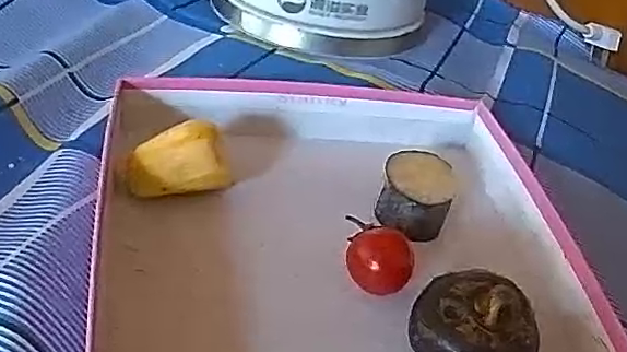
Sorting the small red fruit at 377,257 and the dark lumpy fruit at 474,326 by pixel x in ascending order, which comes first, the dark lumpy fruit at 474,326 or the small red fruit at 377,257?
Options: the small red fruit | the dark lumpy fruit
the small red fruit
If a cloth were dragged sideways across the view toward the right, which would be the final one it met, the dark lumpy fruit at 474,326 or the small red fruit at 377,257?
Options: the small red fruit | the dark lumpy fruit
the dark lumpy fruit
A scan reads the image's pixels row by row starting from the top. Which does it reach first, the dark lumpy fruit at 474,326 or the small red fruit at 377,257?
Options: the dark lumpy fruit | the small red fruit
the small red fruit
